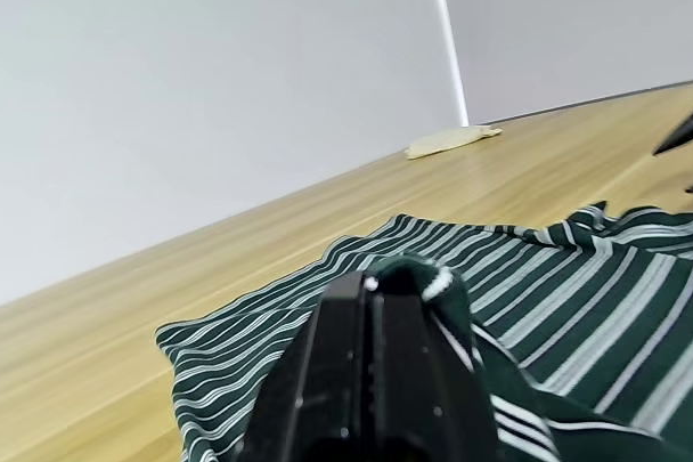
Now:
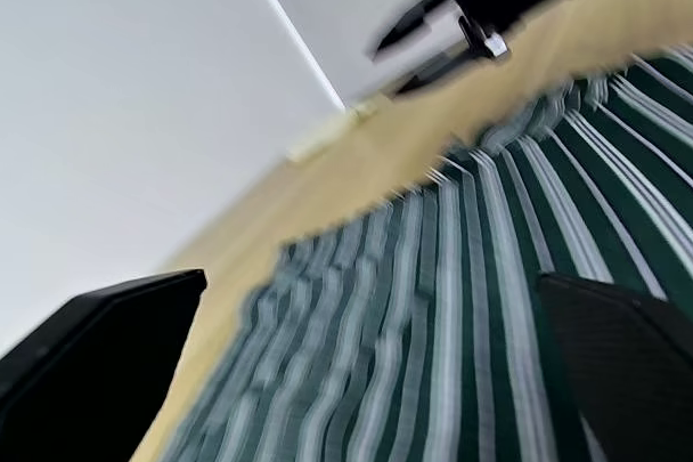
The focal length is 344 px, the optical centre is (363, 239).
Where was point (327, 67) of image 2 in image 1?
[469, 86]
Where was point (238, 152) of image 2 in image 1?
[368, 126]
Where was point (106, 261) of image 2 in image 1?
[244, 166]
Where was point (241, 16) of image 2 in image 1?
[417, 19]
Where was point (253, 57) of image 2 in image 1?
[412, 55]
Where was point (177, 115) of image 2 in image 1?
[337, 79]
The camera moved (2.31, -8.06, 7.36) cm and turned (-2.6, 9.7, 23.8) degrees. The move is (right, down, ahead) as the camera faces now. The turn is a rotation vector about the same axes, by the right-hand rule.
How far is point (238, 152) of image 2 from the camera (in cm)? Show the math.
In image 1: (368, 126)
Lens distortion: small
With the camera's turn undone = (368, 126) rotated by (2.6, -9.7, -23.8) degrees = (259, 126)
Disparity in y = 126 - 152 = -26 px
Pixels from centre = 126 - 239 = -113 px
Depth = (focal length × move down - pixels from centre × move ahead) / disparity = (344 × (-8.06) - (-113) × 7.36) / (-26) = (-2772.64 - (-831.68)) / (-26) = -1940.96 / (-26) = 74.7 cm
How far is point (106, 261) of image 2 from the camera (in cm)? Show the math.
In image 1: (244, 166)
Lens distortion: small
With the camera's turn undone = (244, 166) rotated by (2.6, -9.7, -23.8) degrees = (149, 215)
Disparity in y = 215 - 261 = -46 px
Pixels from centre = 215 - 239 = -24 px
Depth = (focal length × move down - pixels from centre × move ahead) / disparity = (344 × (-8.06) - (-24) × 7.36) / (-46) = (-2772.64 - (-176.64)) / (-46) = -2596 / (-46) = 56.4 cm
